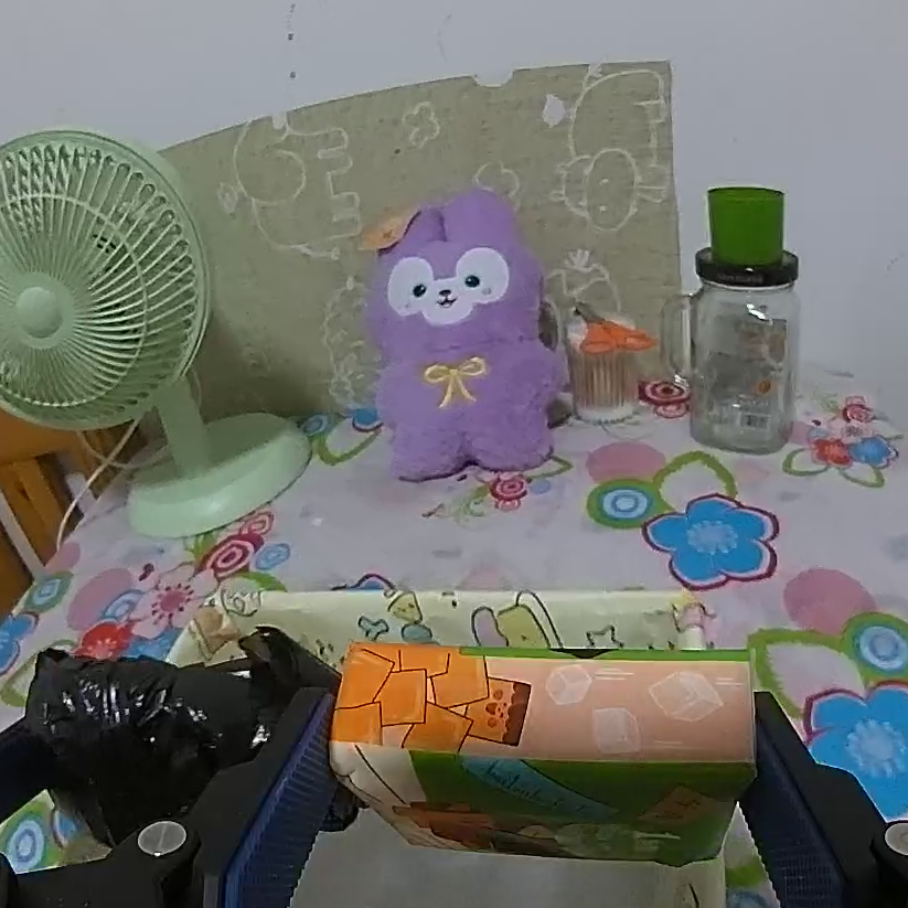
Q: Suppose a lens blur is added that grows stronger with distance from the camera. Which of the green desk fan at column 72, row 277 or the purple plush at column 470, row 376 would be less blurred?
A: the green desk fan
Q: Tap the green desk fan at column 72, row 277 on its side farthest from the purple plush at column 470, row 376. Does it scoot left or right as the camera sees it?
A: right
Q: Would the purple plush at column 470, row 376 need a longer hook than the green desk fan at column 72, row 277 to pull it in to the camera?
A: yes
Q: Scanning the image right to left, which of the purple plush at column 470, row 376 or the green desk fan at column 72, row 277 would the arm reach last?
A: the green desk fan
